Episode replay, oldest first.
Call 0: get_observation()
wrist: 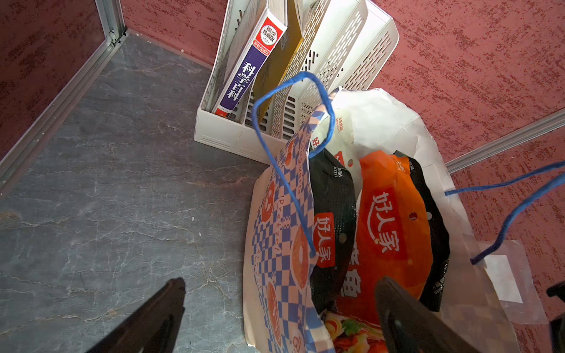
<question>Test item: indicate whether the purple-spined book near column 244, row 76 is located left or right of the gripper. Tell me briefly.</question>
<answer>Looks like left.</answer>
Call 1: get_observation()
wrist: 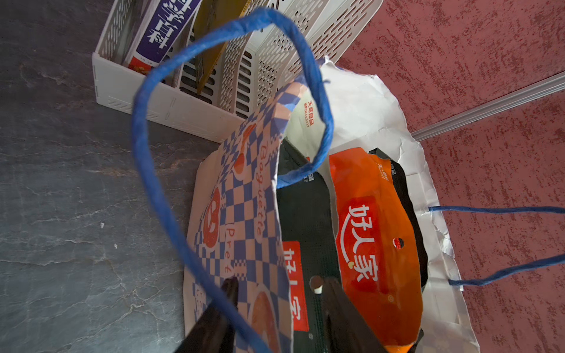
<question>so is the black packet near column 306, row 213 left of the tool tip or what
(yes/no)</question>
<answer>No.</answer>
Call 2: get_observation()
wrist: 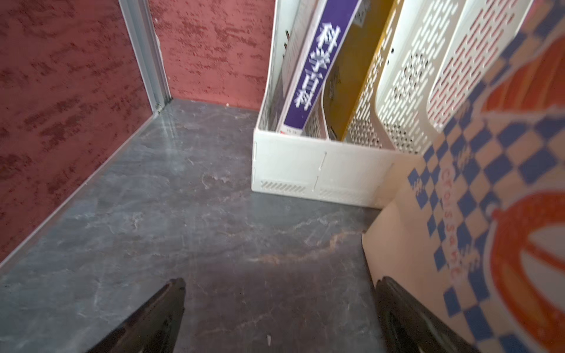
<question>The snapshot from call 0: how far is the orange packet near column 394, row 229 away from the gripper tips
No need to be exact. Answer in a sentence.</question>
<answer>I estimate 7 inches.</answer>
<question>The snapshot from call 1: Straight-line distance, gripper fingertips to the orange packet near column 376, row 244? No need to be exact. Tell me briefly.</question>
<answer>About 5 inches straight-line.</answer>
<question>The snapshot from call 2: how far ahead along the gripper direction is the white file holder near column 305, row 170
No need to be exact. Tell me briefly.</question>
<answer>6 inches in the pointing direction.</answer>
